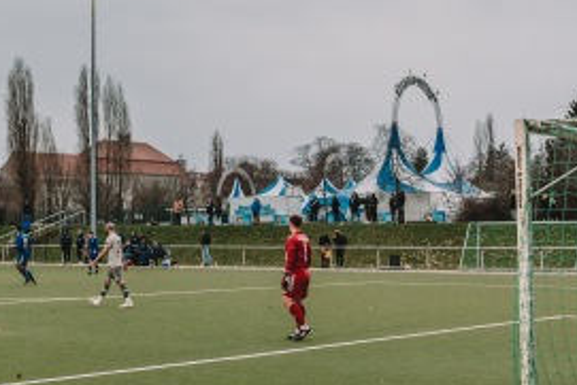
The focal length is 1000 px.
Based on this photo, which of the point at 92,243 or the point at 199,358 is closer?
the point at 199,358

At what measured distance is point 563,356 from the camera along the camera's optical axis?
13955mm

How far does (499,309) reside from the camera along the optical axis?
862 inches

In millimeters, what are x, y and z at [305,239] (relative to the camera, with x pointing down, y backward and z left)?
(710, -15459, -243)

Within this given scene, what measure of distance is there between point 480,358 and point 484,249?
29089 millimetres

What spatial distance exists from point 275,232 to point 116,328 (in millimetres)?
35382

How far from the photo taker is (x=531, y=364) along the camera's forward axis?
8956 millimetres

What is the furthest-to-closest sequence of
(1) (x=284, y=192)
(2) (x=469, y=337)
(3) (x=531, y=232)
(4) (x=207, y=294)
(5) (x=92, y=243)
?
(1) (x=284, y=192), (5) (x=92, y=243), (4) (x=207, y=294), (2) (x=469, y=337), (3) (x=531, y=232)

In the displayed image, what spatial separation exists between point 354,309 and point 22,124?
53.9 m

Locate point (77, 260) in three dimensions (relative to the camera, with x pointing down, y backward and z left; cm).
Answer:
(348, -5008, 1067)

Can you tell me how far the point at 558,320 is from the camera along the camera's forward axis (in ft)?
62.5

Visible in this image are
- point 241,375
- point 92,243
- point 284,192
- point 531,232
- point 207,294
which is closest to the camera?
point 531,232

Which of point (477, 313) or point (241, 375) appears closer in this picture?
point (241, 375)

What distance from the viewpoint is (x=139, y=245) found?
151ft

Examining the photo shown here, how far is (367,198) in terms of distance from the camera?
5298 cm

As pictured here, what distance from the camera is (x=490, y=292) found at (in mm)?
27848

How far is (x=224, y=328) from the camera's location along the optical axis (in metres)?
17.5

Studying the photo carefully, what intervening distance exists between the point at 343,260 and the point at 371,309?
23627mm

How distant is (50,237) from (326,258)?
23842 mm

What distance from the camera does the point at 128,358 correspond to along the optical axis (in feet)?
43.7

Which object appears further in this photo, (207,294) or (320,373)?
(207,294)

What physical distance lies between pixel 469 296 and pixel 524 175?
57.1ft

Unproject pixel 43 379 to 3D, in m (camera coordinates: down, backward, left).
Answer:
(2.14, -11.31, 2.79)
